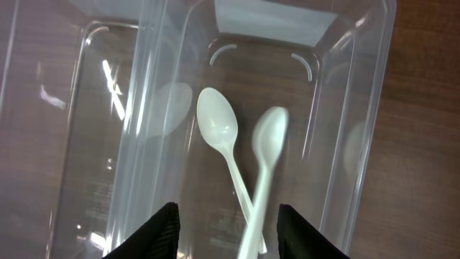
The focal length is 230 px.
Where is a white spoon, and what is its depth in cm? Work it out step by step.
Pixel: (218, 124)
Edges: (204, 88), (251, 213)
Span in the image = √((251 − 204)² + (213 − 88)²) = 134 px
Actual span ≈ 13.3 cm
Distance from the camera = focal length × actual span ÷ span in the image = 230 × 13.3 ÷ 134 = 22.8 cm
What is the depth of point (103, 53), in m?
0.247
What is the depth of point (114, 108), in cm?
24.7
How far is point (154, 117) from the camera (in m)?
0.243
